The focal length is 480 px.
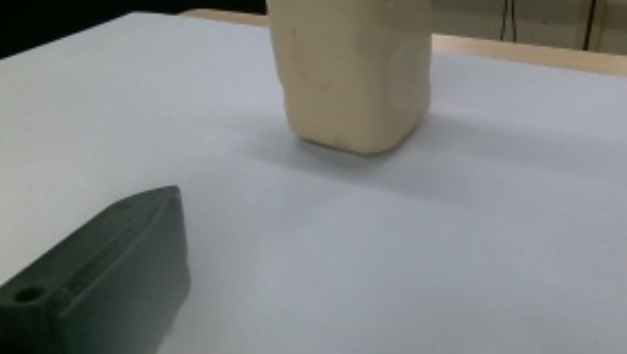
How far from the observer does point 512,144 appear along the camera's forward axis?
0.959 ft

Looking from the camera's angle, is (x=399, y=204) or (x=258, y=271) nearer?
(x=258, y=271)

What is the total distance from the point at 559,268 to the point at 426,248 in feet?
0.20

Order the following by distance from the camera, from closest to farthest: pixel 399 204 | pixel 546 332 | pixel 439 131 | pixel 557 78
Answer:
pixel 546 332, pixel 399 204, pixel 439 131, pixel 557 78

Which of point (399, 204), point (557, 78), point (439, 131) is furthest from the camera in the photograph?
point (557, 78)

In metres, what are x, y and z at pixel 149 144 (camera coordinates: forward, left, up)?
(0.357, 0.115, 0.023)

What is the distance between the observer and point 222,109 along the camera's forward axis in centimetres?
39.0

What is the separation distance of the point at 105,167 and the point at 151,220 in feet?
0.92

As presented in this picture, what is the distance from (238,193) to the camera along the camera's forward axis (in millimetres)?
291

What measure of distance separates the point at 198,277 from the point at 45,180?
16.1 cm

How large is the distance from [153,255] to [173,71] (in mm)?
422

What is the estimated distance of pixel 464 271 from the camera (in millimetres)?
214

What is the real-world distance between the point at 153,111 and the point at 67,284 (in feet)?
1.18

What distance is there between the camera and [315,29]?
26.4 centimetres

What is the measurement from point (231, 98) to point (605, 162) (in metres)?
0.28

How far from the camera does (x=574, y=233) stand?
22.2 cm

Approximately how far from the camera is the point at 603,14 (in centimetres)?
128.2

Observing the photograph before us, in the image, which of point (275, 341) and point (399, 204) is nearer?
point (275, 341)

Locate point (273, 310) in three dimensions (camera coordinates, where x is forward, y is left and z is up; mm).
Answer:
(215, 17, -59)

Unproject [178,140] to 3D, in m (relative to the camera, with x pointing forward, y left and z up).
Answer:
(0.358, 0.095, 0.026)

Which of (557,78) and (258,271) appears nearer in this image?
(258,271)

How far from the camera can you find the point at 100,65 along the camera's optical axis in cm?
51.5

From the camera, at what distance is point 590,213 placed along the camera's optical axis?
0.23 metres
